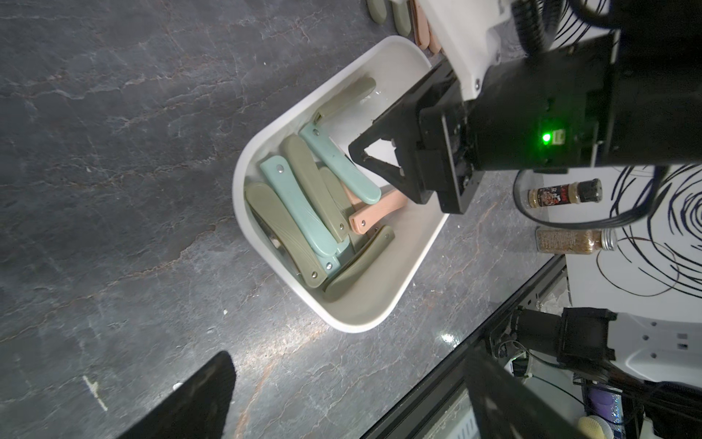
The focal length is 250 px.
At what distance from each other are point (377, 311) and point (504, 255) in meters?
0.361

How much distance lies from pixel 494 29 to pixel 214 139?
0.204m

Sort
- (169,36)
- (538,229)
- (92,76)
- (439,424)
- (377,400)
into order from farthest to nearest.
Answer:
(538,229), (439,424), (377,400), (169,36), (92,76)

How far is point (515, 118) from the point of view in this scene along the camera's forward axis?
12.5 cm

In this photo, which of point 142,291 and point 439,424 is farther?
point 439,424

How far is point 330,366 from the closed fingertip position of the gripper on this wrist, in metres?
0.174

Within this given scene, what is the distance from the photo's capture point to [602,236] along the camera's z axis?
45.3cm

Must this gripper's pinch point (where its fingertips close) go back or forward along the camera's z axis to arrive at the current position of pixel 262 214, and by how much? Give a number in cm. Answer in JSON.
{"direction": "forward", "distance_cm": 10.1}

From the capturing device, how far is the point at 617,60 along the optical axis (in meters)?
0.100

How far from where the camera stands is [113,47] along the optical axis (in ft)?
0.549

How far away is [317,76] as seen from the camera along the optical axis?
25.5 centimetres

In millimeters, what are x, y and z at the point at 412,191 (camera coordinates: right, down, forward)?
(46, -20, 174)

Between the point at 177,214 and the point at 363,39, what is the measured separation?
268mm

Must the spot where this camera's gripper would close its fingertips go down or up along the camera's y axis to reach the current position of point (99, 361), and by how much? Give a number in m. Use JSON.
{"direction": "down", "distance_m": 0.033}

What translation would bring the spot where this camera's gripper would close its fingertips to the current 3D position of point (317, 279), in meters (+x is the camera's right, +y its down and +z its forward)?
(-0.027, -0.002, 0.124)

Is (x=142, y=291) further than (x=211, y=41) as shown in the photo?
No

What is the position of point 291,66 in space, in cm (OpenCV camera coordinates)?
(-5.5, -14.2, 23.9)

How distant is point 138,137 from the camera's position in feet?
0.566

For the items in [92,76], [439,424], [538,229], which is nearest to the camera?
[92,76]

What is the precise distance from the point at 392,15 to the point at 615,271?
69.3cm

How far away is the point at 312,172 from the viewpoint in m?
0.222

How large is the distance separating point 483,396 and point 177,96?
250 millimetres

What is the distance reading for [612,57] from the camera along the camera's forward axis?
10.1 cm

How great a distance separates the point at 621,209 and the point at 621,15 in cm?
64.7

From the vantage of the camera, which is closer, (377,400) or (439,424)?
(377,400)

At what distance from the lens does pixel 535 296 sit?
497 millimetres

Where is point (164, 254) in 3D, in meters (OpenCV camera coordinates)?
(-0.133, 0.022, 0.177)
